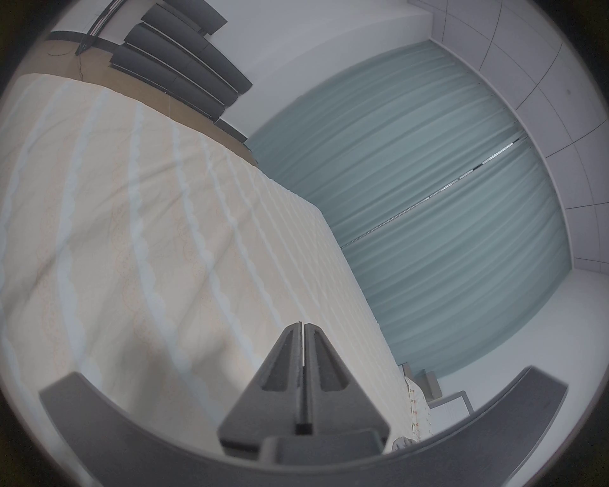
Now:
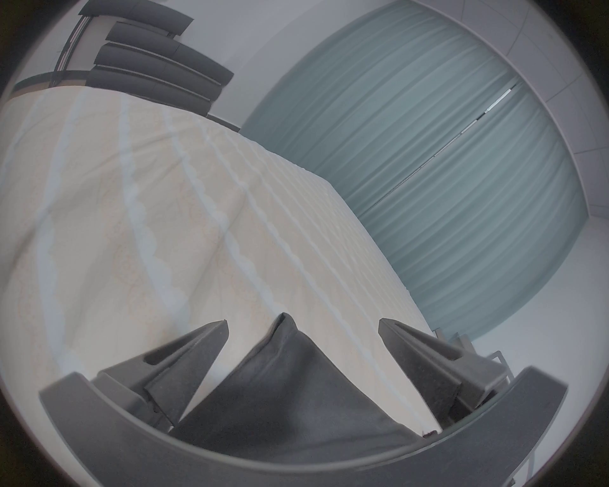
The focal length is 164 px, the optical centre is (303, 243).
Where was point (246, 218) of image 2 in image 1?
[230, 256]
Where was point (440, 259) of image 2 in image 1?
[415, 298]
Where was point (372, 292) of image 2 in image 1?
[336, 327]
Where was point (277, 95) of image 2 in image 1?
[288, 114]
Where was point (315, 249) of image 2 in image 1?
[287, 286]
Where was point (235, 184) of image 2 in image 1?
[226, 220]
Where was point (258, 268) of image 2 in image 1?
[233, 304]
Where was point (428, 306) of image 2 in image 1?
[398, 341]
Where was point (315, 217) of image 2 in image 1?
[295, 252]
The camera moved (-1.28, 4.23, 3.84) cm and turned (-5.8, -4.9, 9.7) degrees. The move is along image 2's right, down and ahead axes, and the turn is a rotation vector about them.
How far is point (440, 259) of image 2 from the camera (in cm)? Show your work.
Same point in image 1: (415, 298)
Lens distortion: too large to triangulate
Depth by eye ≈ 108.0 cm
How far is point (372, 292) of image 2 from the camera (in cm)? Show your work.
Same point in image 1: (336, 327)
Lens distortion: too large to triangulate
Depth by eye ≈ 37.3 cm
